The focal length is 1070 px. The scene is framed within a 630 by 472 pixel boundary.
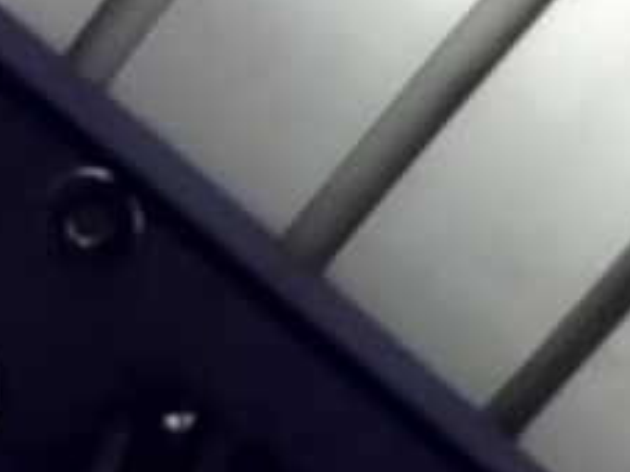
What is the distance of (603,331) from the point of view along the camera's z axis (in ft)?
0.641

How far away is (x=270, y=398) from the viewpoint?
0.603 ft

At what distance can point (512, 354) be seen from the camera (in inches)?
7.59

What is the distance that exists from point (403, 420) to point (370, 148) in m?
0.048

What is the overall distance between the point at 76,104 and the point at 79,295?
0.035m

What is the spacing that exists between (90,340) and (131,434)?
0.019 meters

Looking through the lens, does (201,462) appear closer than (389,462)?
Yes

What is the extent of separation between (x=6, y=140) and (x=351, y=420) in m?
0.077

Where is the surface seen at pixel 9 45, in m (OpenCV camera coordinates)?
(-0.048, -0.030, 0.160)

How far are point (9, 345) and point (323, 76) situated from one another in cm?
7.1

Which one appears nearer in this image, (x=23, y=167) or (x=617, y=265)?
(x=23, y=167)

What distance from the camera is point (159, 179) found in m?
0.165

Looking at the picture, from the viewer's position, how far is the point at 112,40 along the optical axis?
0.183m

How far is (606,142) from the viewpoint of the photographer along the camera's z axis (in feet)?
0.603

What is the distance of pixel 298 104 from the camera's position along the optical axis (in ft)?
0.594

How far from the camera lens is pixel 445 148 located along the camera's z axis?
0.184 meters

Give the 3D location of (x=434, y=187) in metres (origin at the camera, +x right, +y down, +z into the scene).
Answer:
(0.021, -0.009, 0.186)

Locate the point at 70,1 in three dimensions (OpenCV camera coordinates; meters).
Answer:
(-0.042, -0.041, 0.176)

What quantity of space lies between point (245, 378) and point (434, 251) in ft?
0.131

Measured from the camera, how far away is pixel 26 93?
170mm
